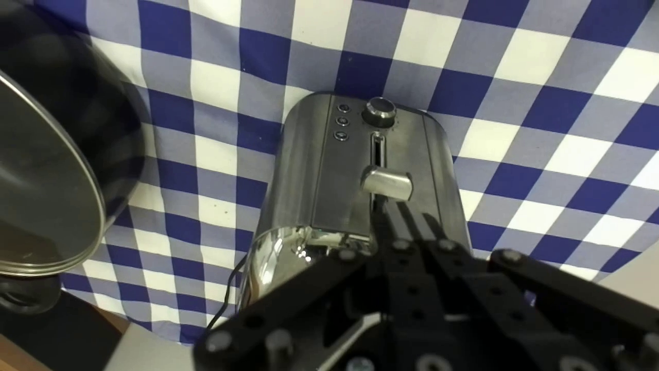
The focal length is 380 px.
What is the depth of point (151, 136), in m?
0.39
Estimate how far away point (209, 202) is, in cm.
44.1
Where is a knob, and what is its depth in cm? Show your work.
Pixel: (380, 110)
Opposite edges: (365, 106), (395, 120)
Span in pixels = sqrt((395 - 365)^2 + (120 - 106)^2) = 33 px
Physical span ≈ 2.6 cm
Distance = focal length * physical span / span in pixels = 380 * 2.6 / 33 = 29.9 cm
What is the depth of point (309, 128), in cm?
29.1
